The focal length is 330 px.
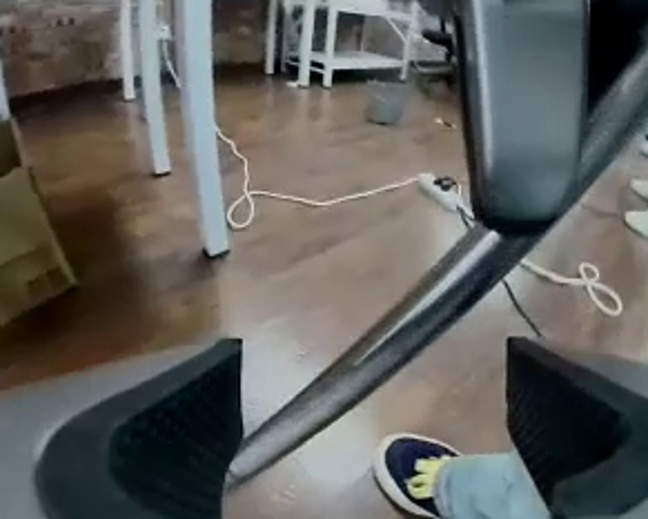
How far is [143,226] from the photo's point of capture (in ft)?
2.857

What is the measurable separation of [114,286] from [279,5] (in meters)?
2.585

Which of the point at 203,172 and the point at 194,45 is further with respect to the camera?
the point at 203,172

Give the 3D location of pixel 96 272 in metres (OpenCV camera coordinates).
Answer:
(-0.520, 0.047, 0.728)

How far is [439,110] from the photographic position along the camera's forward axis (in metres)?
2.033

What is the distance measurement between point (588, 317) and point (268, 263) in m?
0.781

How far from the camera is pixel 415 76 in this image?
2.919 meters

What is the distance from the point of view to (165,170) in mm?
1084

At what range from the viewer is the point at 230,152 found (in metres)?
1.254

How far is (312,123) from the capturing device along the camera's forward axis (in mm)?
1585

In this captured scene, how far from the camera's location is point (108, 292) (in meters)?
0.690

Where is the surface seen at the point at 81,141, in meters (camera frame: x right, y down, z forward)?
(-1.060, -0.456, 1.259)

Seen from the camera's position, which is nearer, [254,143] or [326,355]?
[326,355]

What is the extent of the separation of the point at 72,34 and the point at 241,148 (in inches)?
58.26

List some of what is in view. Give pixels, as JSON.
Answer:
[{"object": "handle", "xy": [390, 337]}]

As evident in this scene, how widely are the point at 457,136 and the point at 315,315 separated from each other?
139.5 centimetres

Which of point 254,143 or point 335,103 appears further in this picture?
point 335,103

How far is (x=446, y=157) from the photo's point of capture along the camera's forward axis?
1378 millimetres
